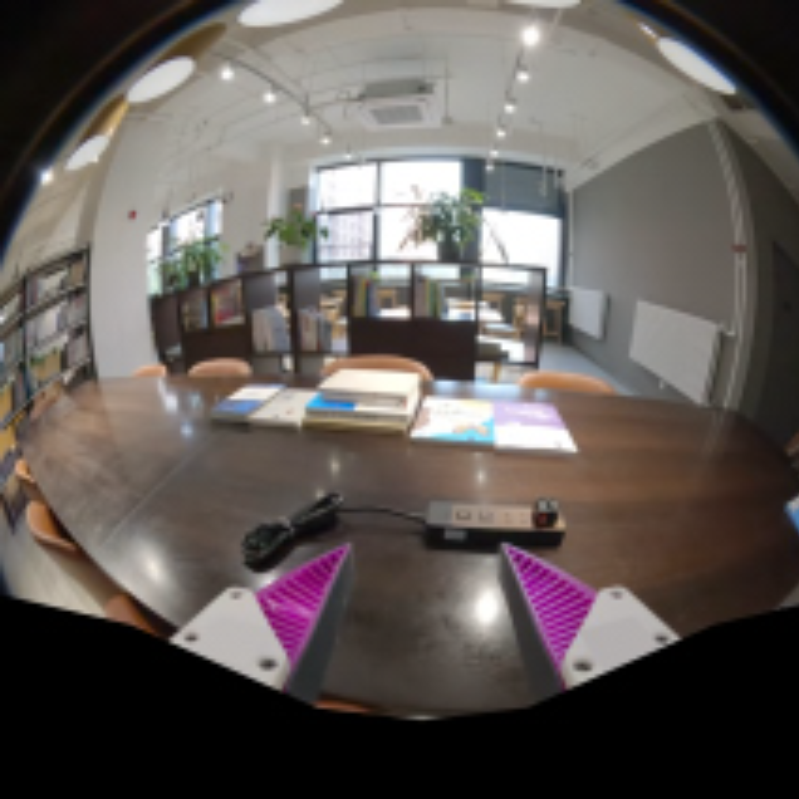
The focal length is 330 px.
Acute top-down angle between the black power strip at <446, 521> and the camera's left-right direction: 9°
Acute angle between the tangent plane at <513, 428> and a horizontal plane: 3°
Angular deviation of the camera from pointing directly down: 67°
